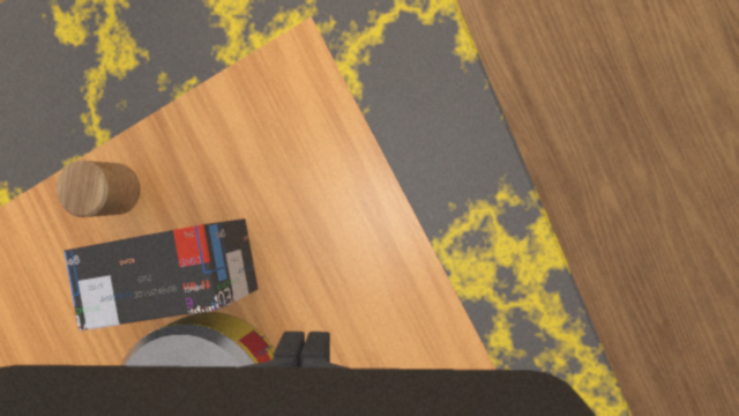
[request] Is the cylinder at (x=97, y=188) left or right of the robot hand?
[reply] left
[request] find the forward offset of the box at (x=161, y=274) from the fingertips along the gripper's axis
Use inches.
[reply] about 2.7 in
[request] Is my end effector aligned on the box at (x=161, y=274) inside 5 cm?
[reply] no
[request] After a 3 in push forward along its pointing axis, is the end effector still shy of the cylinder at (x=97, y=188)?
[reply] yes
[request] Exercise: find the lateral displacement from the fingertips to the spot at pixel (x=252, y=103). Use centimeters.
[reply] 4.3 cm to the left
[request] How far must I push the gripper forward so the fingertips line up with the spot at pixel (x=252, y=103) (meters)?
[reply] about 0.119 m
